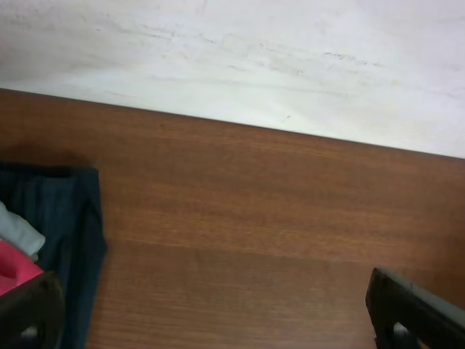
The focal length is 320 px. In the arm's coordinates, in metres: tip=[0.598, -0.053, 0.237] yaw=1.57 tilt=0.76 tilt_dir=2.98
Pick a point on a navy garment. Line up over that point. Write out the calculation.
Navy garment: at (67, 228)
Spot straight below the gripper: (179, 274)
Offset right in the picture ~ -0.108 m
Offset up in the picture ~ 0.041 m
Picture right, in the arm's axes = (cos(yaw), sin(yaw)) = (cos(1.57), sin(1.57)) = (0.001, 1.000)
Picture up, in the arm's axes = (-sin(yaw), cos(yaw)) = (-1.000, 0.001)
Move = offset right * picture right + offset up * picture up = -0.108 * (0.001, 1.000) + 0.041 * (-1.000, 0.001) = (-0.041, -0.108) m
Target = tip + move = (0.598, -0.053) + (-0.041, -0.108) = (0.557, -0.161) m
Distance to move = sqrt((-0.041)**2 + (-0.108)**2) = 0.116 m
Already lined up (within 0.02 m)? 0.116 >= 0.02, so no
